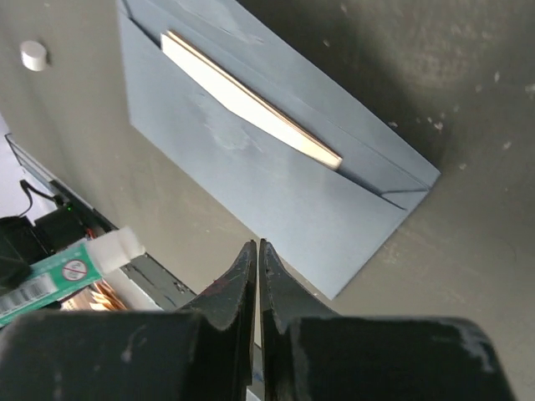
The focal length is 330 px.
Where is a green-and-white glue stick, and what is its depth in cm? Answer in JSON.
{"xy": [71, 269], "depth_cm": 14.6}
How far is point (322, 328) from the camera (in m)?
0.03
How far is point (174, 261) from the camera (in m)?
0.39
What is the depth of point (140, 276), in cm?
49.4
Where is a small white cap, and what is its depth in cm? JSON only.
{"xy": [115, 248], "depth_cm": 15.5}
